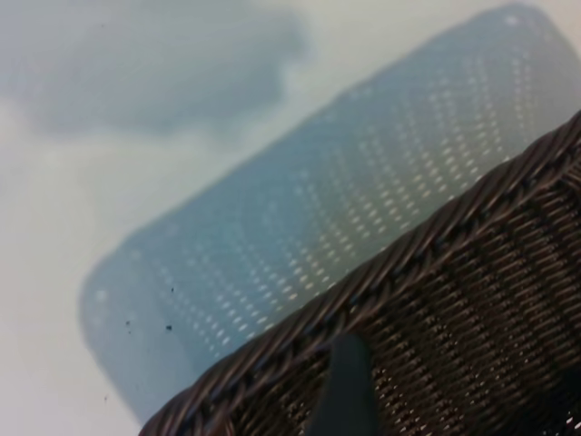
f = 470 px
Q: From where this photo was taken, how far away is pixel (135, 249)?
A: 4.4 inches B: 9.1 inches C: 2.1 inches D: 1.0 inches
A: B
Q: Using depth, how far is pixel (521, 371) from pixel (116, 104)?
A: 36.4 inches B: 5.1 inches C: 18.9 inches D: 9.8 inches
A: D
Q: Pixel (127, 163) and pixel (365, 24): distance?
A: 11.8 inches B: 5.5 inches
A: B
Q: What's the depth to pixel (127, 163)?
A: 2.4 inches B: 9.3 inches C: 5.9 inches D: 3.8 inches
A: B
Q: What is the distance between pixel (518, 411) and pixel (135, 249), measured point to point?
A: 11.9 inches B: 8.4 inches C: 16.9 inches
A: B
